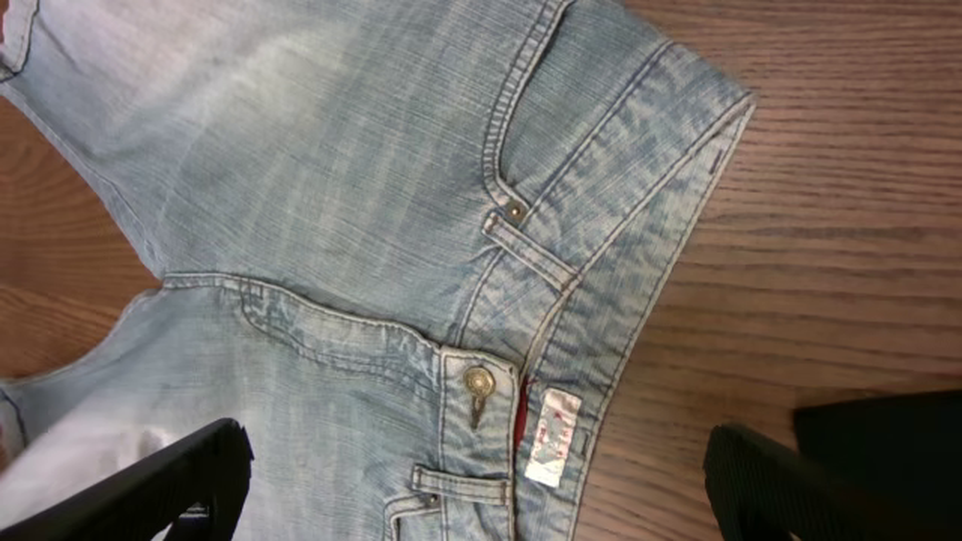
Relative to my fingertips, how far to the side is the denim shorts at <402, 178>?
43 millimeters to the left.
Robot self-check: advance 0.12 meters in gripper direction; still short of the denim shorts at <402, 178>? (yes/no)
Yes.
